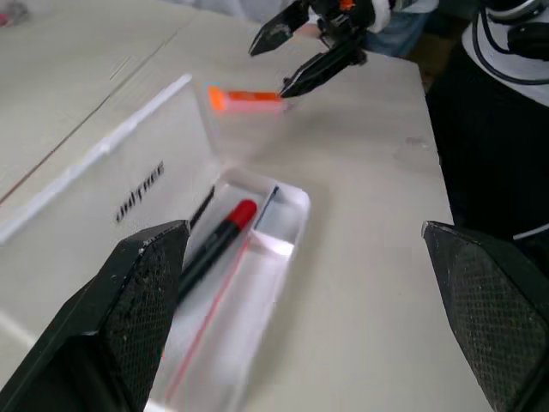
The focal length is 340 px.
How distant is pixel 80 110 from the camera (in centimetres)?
35.8

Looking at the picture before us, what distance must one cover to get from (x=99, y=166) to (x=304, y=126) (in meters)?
0.265

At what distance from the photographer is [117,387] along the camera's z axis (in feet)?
0.203

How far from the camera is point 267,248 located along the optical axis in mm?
276

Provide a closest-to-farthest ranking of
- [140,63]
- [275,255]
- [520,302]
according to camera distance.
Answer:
1. [520,302]
2. [275,255]
3. [140,63]

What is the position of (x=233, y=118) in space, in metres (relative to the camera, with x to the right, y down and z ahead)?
(-0.046, -0.102, 0.387)

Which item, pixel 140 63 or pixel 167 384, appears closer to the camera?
pixel 167 384

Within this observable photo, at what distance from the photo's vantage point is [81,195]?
173mm

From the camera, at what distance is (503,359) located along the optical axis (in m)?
0.066

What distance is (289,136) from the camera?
1.255ft

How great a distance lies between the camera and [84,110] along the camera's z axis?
0.359m

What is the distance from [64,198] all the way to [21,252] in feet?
0.101

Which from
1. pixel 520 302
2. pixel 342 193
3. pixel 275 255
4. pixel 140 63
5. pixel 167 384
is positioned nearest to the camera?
pixel 520 302

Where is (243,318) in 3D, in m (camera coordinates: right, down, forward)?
(-0.021, 0.077, 0.235)

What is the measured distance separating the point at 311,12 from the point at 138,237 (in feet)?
1.116

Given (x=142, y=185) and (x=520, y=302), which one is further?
(x=142, y=185)

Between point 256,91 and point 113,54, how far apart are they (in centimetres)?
19.6

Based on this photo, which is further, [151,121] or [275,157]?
[275,157]

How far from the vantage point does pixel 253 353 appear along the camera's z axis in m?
0.221

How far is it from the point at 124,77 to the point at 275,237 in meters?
0.296

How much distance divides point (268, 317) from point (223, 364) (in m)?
0.044

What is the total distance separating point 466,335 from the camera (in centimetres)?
7.9

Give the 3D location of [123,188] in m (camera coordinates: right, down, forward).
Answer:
(-0.090, -0.012, 0.203)
